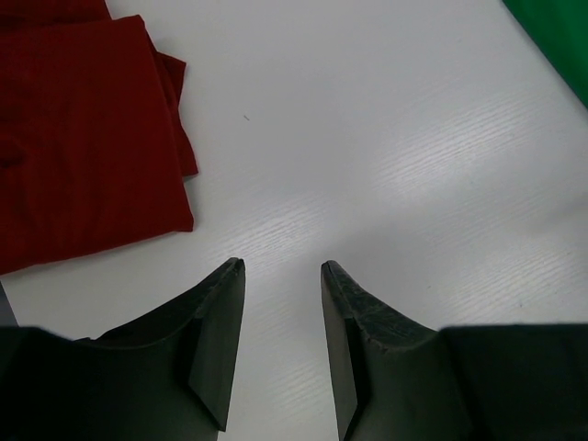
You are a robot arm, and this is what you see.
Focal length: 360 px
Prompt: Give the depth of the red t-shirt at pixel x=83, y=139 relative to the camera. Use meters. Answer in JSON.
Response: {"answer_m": 0.283}

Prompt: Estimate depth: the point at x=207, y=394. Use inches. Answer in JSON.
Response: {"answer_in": 3.4}

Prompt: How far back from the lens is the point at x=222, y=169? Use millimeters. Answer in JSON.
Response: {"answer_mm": 337}

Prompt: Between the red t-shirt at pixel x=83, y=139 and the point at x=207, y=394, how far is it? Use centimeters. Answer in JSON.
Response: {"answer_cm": 27.0}

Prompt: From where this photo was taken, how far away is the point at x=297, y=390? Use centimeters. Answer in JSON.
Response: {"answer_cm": 32.1}

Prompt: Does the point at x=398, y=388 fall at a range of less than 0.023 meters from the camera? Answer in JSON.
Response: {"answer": false}

